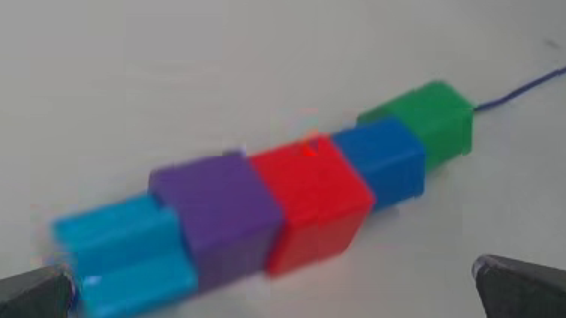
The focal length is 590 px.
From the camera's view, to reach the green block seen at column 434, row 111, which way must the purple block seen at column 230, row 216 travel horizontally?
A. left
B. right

B

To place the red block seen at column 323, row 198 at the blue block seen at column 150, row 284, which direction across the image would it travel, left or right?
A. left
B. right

A

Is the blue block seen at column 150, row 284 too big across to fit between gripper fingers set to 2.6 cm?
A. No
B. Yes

A

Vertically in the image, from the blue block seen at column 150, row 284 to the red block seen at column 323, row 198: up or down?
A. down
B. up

B

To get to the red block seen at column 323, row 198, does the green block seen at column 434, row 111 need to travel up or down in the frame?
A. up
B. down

B

